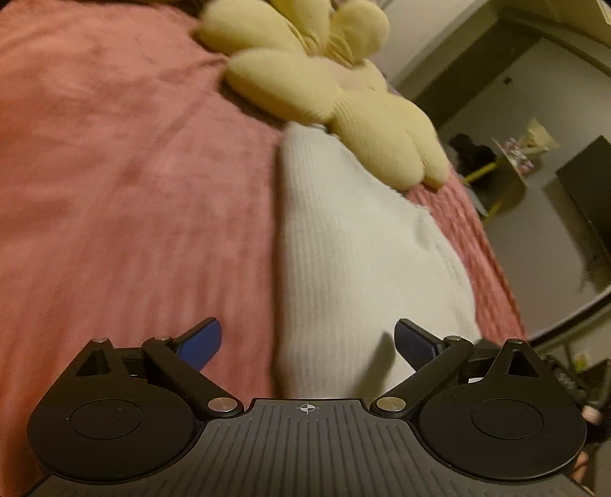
Let me know whether pixel (480, 73) is farther from the camera than 6000 mm. Write 1 for yes and 0 for no.
Answer: 0
In this picture, how far from the camera is pixel (68, 327)?
Answer: 101 mm
what depth is pixel (436, 166) at
Answer: 445 mm
Which is the more faraway one, pixel (191, 179) or pixel (501, 138)?
Answer: pixel (501, 138)
What's the as-the-crow-flies distance from pixel (501, 138) to pixel (480, 73)?
Answer: 1126 mm
Is pixel (125, 284) more remote from the camera than pixel (403, 74)? Write 1 for yes and 0 for no.
Answer: 0
Please determine how far apart pixel (125, 284) and pixel (436, 166) are.
Answer: 480 mm
